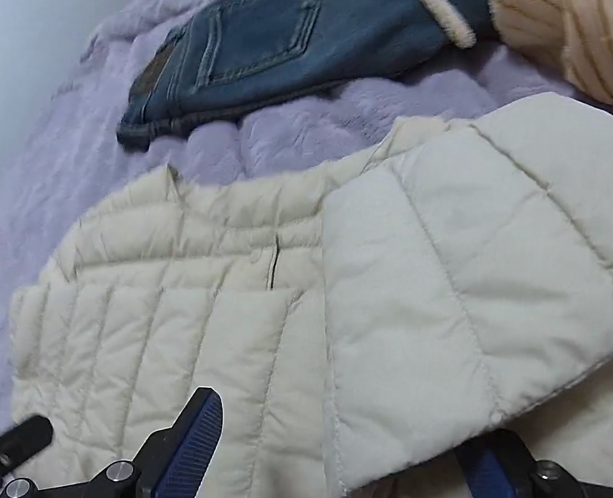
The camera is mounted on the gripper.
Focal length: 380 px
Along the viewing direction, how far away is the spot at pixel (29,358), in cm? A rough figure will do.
Looks like 22 centimetres.

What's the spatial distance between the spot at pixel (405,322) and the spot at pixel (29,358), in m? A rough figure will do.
That's roughly 0.27 metres.

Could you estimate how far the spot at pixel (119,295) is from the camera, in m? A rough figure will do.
0.22 metres, roughly.

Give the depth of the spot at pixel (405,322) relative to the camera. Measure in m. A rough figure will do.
Somewhere near 0.11 metres.

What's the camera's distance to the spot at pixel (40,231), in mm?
Close to 408 millimetres.

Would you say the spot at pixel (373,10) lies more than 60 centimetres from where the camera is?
nope

